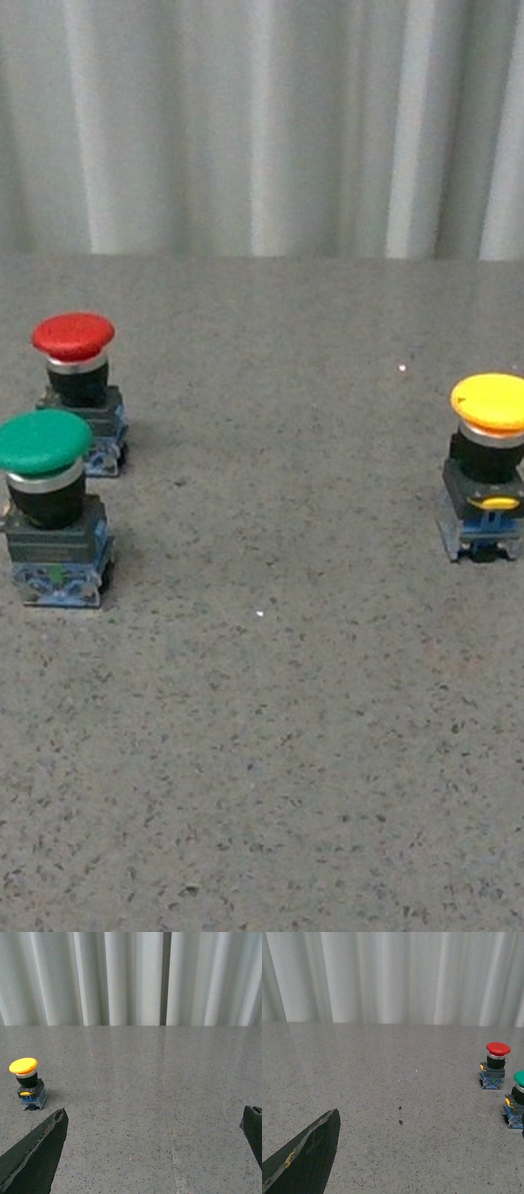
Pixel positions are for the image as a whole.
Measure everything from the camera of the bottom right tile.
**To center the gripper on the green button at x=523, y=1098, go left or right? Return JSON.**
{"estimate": "right"}

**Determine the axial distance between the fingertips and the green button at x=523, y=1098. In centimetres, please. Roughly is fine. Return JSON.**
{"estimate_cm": 14}

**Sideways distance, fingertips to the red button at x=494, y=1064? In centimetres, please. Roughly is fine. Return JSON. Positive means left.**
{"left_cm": -14}

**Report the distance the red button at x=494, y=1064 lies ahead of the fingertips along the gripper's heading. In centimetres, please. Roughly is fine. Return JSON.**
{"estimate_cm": 24}

